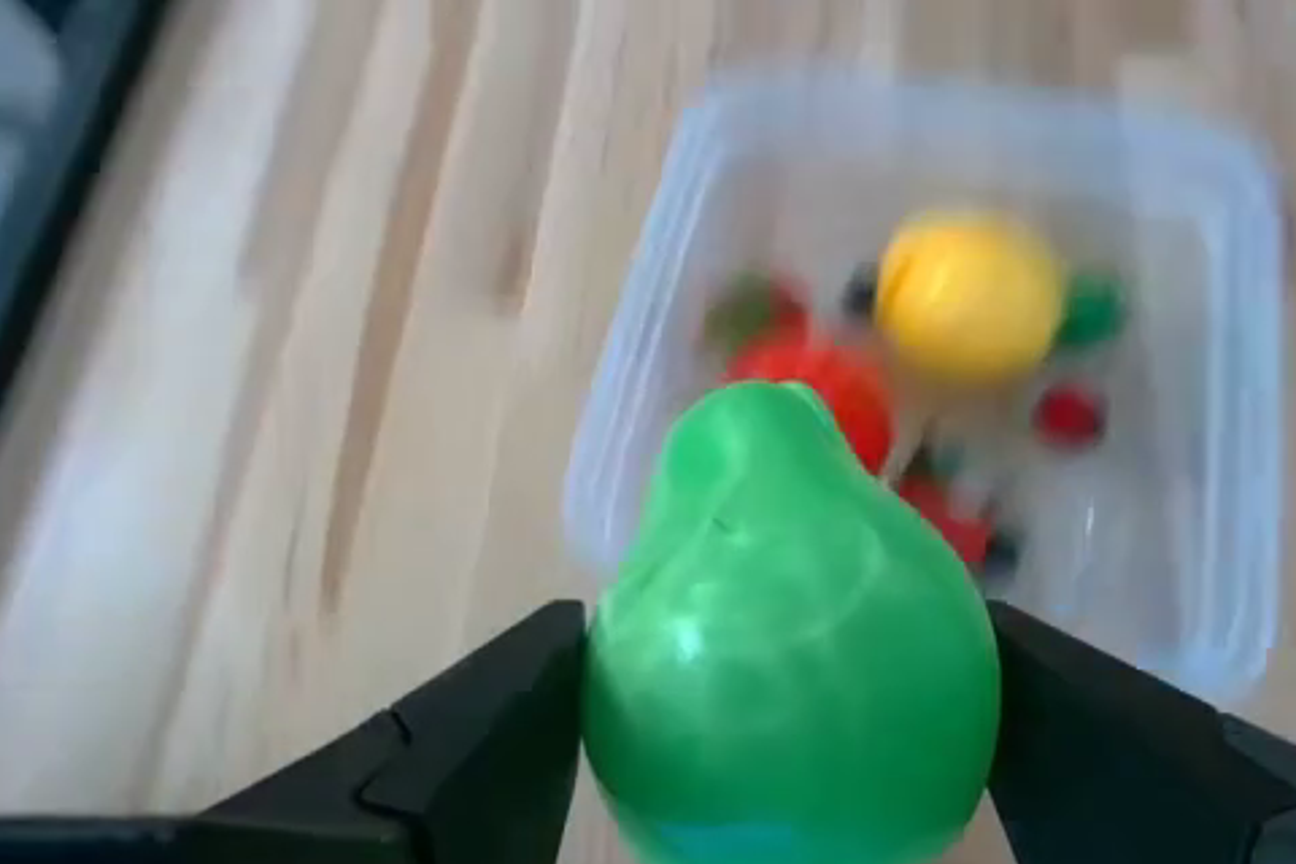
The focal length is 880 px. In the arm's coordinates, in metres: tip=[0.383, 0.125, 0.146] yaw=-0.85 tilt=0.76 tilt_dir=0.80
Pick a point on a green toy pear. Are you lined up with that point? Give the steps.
Green toy pear: pixel (792, 670)
Spot straight below the gripper: (792, 646)
Offset right in the picture ~ -0.001 m
Offset up in the picture ~ -0.009 m
Picture right, in the arm's axes = (cos(yaw), sin(yaw)) = (cos(-0.85), sin(-0.85)) = (0.660, -0.751)
Picture up, in the arm's axes = (-sin(yaw), cos(yaw)) = (0.751, 0.660)
Move = offset right * picture right + offset up * picture up = -0.001 * (0.660, -0.751) + (-0.009) * (0.751, 0.660) = (-0.007, -0.005) m
Goal = tip + move = (0.383, 0.125) + (-0.007, -0.005) = (0.376, 0.120) m
Length of the move = sqrt((-0.007)**2 + (-0.005)**2) = 0.009 m
Lined up (within 0.02 m)? 0.009 < 0.02, so yes
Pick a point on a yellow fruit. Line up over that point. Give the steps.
Yellow fruit: pixel (970, 274)
Spot straight below the gripper: (792, 646)
Offset right in the picture ~ 0.057 m
Offset up in the picture ~ 0.136 m
Picture right, in the arm's axes = (cos(yaw), sin(yaw)) = (cos(-0.85), sin(-0.85)) = (0.660, -0.751)
Picture up, in the arm's axes = (-sin(yaw), cos(yaw)) = (0.751, 0.660)
Move = offset right * picture right + offset up * picture up = 0.057 * (0.660, -0.751) + 0.136 * (0.751, 0.660) = (0.140, 0.047) m
Goal = tip + move = (0.383, 0.125) + (0.140, 0.047) = (0.523, 0.172) m
Length of the move = sqrt(0.140**2 + 0.047**2) = 0.148 m
Lined up before moving (within 0.02 m)? 0.148 >= 0.02, so no
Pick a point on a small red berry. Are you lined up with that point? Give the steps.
Small red berry: pixel (1067, 419)
Spot straight below the gripper: (792, 646)
Offset right in the picture ~ 0.094 m
Offset up in the picture ~ 0.110 m
Picture right, in the arm's axes = (cos(yaw), sin(yaw)) = (cos(-0.85), sin(-0.85)) = (0.660, -0.751)
Picture up, in the arm's axes = (-sin(yaw), cos(yaw)) = (0.751, 0.660)
Move = offset right * picture right + offset up * picture up = 0.094 * (0.660, -0.751) + 0.110 * (0.751, 0.660) = (0.145, 0.002) m
Goal = tip + move = (0.383, 0.125) + (0.145, 0.002) = (0.528, 0.127) m
Length of the move = sqrt(0.145**2 + 0.002**2) = 0.145 m
Lined up (within 0.02 m)? 0.145 >= 0.02, so no
